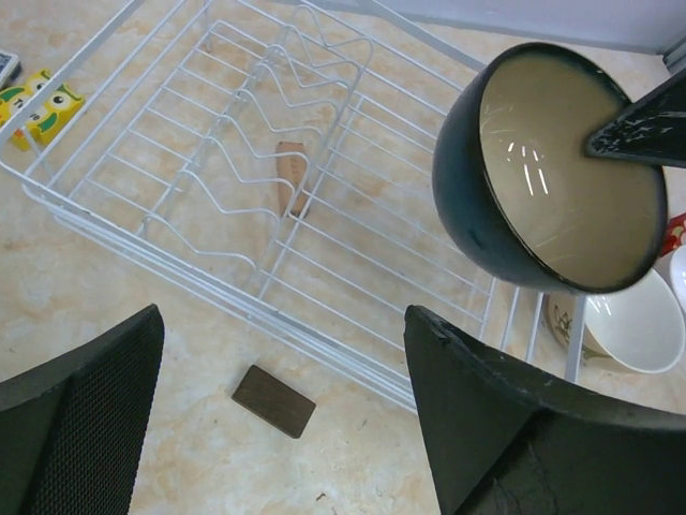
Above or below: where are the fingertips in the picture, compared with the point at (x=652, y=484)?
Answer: Above
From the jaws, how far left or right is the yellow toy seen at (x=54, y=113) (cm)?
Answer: Left by 20.0 centimeters
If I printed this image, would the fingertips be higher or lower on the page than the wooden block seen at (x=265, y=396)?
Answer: Higher
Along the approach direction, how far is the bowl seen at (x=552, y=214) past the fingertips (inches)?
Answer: 3.9 inches
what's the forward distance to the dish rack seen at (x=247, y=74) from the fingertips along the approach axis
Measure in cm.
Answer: 38.0 centimeters
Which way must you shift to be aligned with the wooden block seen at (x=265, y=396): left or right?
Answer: Left
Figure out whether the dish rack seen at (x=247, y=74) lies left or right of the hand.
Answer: Left
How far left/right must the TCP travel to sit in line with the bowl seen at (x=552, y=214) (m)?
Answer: Right by 0.146 meters
